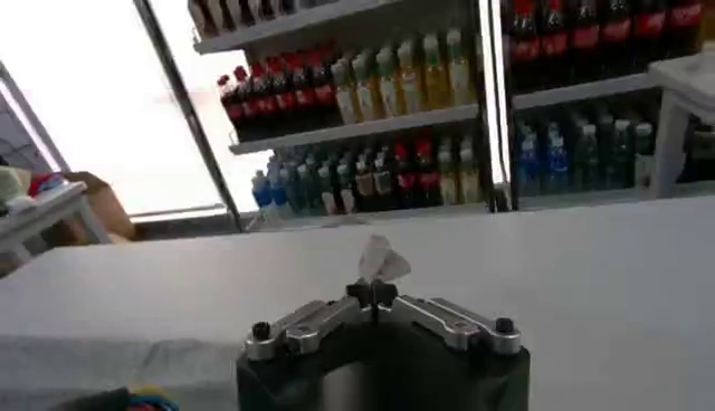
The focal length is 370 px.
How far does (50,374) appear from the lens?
38.9 centimetres

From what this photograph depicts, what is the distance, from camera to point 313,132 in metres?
1.242

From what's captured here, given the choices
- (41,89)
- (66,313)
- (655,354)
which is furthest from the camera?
(41,89)

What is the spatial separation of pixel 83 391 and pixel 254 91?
1.083 metres

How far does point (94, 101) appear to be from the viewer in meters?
2.278

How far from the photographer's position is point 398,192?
51.01 inches

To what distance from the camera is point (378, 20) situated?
1357 mm

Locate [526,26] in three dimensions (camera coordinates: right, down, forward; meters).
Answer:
(0.435, -0.491, 0.968)

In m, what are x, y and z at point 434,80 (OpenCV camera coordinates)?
(0.214, -0.390, 1.096)

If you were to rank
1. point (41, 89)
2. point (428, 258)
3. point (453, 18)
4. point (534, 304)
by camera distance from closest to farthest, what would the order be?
point (534, 304), point (428, 258), point (453, 18), point (41, 89)

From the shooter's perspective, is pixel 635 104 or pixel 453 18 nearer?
pixel 635 104

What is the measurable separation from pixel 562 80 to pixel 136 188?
2648 millimetres

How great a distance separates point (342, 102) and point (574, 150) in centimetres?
71.6

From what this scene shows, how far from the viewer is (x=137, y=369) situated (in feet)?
1.189

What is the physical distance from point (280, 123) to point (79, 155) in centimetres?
207.4

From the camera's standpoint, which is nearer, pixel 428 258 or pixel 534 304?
pixel 534 304

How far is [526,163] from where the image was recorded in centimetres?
111.0

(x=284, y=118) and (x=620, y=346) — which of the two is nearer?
(x=620, y=346)

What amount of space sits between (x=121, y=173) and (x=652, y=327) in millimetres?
2963

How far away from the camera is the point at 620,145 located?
40.93 inches

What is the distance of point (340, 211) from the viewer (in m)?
1.374

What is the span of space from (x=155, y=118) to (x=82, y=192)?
47.38 inches

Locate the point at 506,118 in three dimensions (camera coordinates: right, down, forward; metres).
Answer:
(0.396, -0.256, 1.008)
